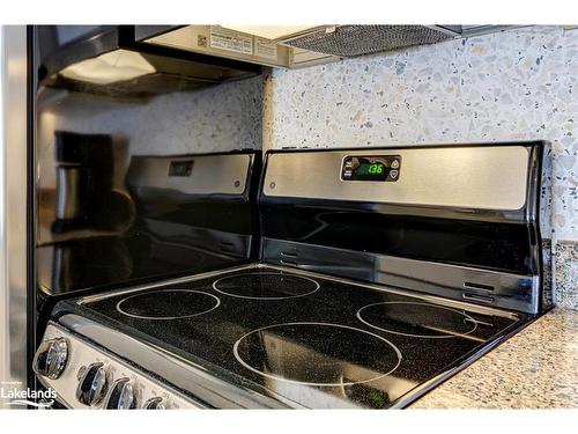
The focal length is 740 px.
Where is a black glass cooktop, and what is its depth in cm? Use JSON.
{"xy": [303, 333], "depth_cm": 109.9}
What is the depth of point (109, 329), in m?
1.108
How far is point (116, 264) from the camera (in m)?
1.355
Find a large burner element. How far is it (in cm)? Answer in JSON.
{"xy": [317, 354], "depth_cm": 102.3}
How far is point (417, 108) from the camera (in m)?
1.344
